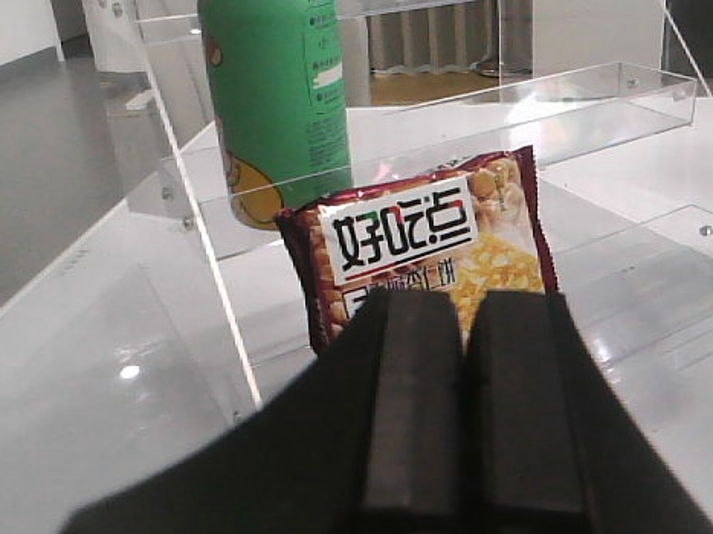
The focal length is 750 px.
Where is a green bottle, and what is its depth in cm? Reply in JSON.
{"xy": [267, 54], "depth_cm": 35.0}
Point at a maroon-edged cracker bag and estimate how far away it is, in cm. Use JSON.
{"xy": [423, 246], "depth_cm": 36.6}
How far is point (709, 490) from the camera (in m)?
0.343
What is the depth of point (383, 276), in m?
0.354
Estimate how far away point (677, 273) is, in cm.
52.6
